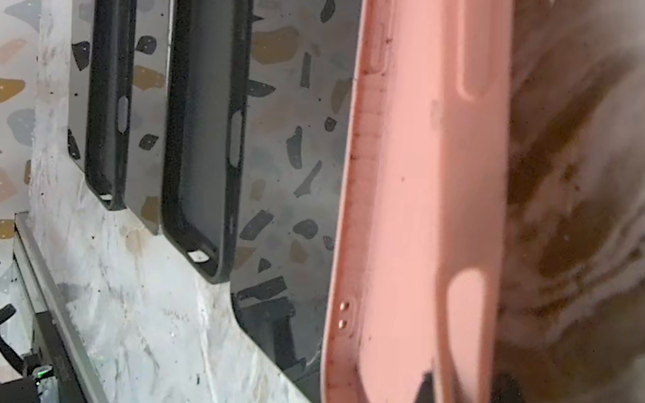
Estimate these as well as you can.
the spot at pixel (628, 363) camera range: 0.092 m
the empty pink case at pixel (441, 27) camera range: 0.065 m
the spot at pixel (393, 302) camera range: 0.134 m
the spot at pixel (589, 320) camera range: 0.098 m
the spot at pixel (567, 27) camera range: 0.095 m
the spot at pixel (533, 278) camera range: 0.109 m
